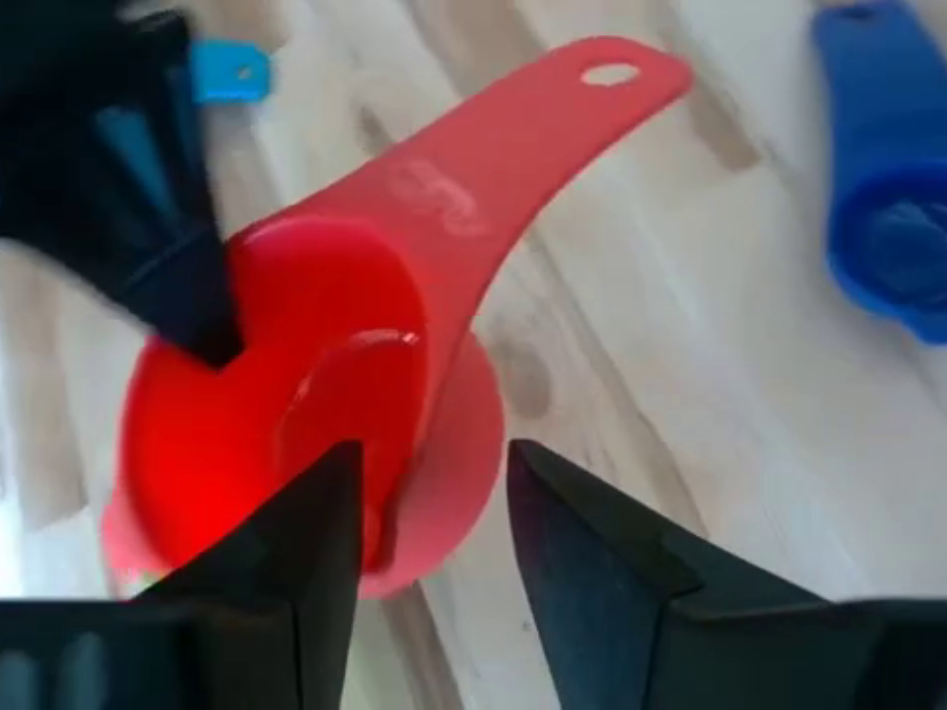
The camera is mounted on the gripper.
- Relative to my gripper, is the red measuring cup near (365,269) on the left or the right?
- Left.
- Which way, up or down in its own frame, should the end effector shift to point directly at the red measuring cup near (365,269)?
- Up.
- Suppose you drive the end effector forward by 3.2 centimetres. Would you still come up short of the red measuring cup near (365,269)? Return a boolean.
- True
